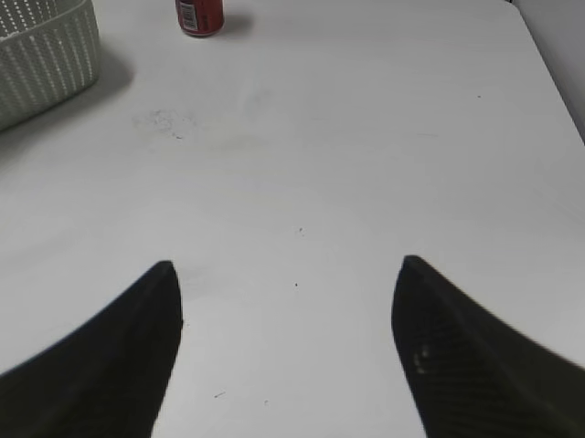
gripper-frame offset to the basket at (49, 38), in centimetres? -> The gripper should go 21.7 cm left, 3.8 cm up and 35.4 cm forward.
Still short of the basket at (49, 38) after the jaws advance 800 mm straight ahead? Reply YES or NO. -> NO
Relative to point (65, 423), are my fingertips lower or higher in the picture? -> The fingertips are higher in the picture.
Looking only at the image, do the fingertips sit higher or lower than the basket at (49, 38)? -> The fingertips are lower in the image.
